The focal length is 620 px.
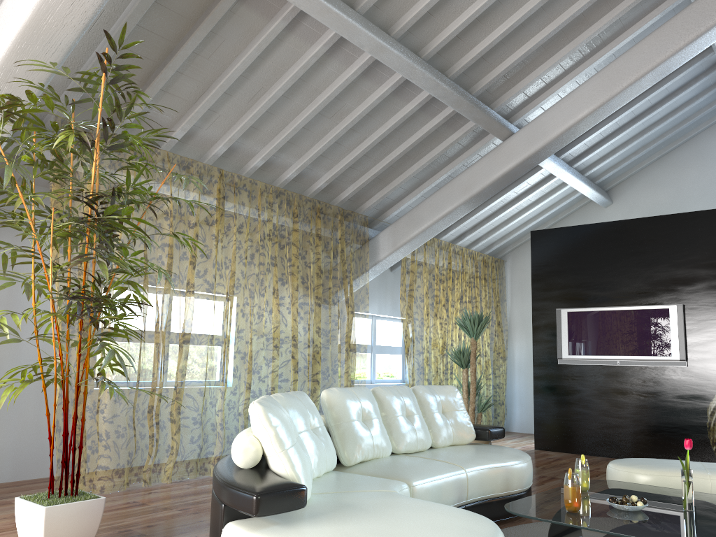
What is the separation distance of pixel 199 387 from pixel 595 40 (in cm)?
704

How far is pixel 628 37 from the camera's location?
5.77 meters

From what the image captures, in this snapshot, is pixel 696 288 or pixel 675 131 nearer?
pixel 696 288

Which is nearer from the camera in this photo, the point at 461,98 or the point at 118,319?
the point at 118,319

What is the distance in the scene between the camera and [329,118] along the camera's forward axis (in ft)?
17.9

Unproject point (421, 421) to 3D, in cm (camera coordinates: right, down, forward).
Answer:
(41, 99, 402)

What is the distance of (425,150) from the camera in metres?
6.41

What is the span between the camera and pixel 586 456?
6.73 metres

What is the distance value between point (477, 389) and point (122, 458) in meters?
5.12

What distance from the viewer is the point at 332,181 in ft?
20.8

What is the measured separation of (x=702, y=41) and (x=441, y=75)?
2255mm

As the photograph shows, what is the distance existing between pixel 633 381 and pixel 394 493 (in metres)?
4.80

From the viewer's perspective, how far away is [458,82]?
562 centimetres

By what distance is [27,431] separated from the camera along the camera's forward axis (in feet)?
15.7

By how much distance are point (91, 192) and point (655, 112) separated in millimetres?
6537

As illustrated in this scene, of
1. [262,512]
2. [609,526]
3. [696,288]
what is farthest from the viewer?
[696,288]

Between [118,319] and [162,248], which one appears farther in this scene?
[162,248]

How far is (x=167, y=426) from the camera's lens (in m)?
8.99

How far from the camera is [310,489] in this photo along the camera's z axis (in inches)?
98.9

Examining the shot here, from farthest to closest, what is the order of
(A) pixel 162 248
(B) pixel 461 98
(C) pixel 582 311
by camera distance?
(A) pixel 162 248
(C) pixel 582 311
(B) pixel 461 98

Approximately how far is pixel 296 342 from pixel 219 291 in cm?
404

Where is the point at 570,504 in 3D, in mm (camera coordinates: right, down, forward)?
(945, 1047, 2752)

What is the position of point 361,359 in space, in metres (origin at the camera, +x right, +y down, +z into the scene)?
(0.07, 1.75, 11.88)
